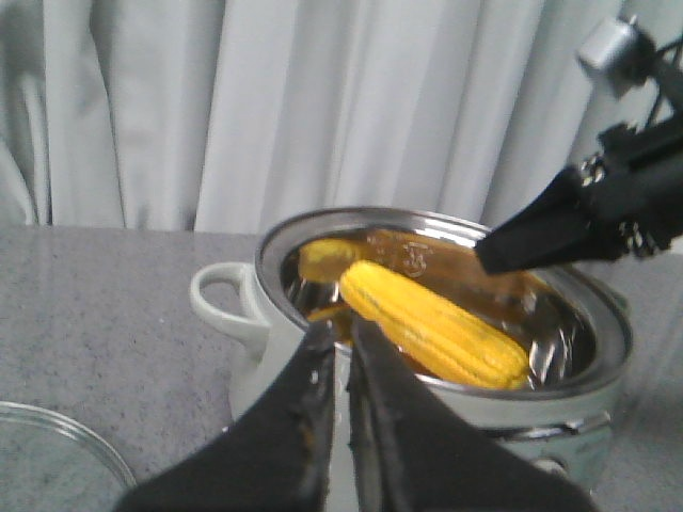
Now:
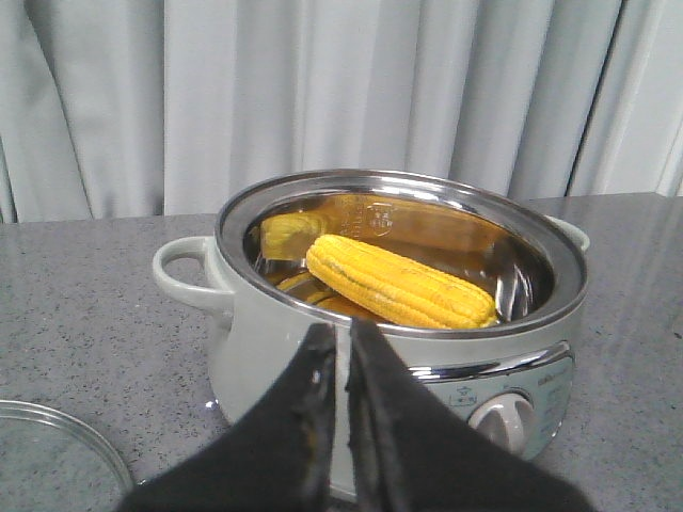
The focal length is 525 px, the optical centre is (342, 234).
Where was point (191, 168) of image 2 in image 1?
[227, 187]
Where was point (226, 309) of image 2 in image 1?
[259, 341]
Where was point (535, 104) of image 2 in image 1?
[573, 156]
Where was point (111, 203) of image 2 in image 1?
[145, 213]
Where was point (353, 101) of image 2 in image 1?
[393, 138]
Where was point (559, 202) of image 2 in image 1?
hidden
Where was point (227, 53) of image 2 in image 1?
[276, 81]
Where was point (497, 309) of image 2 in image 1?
[531, 368]
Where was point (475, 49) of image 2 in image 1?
[518, 98]
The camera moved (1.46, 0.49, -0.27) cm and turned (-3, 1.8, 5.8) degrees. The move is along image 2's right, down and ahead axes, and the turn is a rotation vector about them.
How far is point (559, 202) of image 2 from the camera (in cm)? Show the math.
Match in image 1: hidden, so can't triangulate
Depth: about 85.2 cm
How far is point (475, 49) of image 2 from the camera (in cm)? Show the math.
Match in image 1: (518, 98)
Lens distortion: small
Corrected for the turn = (518, 98) rotated by (3, -1.8, -5.8) degrees = (486, 53)
Parallax in x = 486 - 475 = 11 px
Pixels from centre = 486 - 342 = 144 px
Depth = (focal length * move right - pixels from centre * move ahead) / parallax = (525 * 1.46 - 144 * (-0.27)) / 11 = (766.5 - (-38.88)) / 11 = 805.38 / 11 = 73.2 cm
